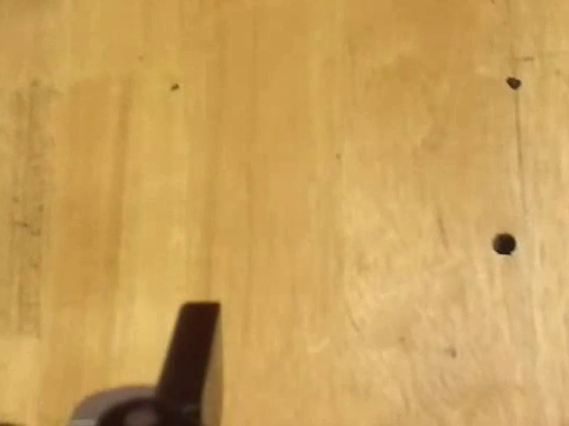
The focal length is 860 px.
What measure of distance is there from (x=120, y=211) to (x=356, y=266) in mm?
125

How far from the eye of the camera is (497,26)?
378 millimetres

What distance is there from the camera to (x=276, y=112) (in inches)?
16.02

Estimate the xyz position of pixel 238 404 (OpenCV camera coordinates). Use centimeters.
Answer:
(-2.0, 8.3, 37.6)

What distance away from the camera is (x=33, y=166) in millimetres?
451

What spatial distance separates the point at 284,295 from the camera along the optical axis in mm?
381

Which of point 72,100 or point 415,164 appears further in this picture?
point 72,100

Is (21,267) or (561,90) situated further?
(21,267)

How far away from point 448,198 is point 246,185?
0.095 meters

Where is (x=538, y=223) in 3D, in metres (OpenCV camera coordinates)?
(0.103, 0.004, 0.350)

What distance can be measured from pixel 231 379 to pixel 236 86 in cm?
14.0

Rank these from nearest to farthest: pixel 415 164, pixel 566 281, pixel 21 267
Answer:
pixel 566 281 < pixel 415 164 < pixel 21 267

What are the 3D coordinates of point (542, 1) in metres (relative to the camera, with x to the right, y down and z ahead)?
(0.112, -0.092, 0.374)

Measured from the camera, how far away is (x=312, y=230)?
385 mm

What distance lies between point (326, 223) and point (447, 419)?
0.099m

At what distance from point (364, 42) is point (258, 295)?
0.127 meters

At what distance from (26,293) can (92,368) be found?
5.7 centimetres

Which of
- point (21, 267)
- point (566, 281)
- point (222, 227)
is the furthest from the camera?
point (21, 267)

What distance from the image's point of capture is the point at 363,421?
35.5 centimetres

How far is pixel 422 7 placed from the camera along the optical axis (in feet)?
1.291

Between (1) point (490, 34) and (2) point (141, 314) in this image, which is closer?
(1) point (490, 34)

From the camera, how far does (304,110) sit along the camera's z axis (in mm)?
402

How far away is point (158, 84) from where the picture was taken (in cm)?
43.6
